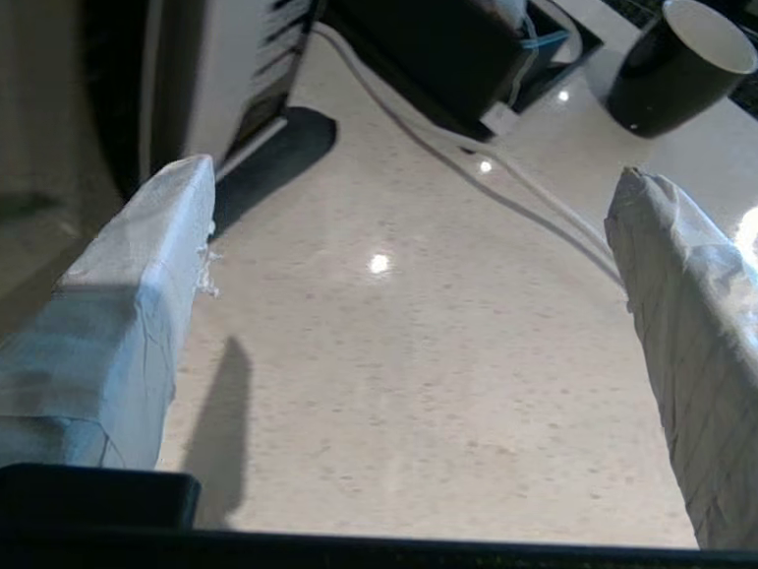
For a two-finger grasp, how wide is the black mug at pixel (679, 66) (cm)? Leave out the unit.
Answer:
8.6
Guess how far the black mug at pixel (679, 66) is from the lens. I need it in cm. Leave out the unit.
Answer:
52.7
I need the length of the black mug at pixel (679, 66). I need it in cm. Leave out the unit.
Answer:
13.3
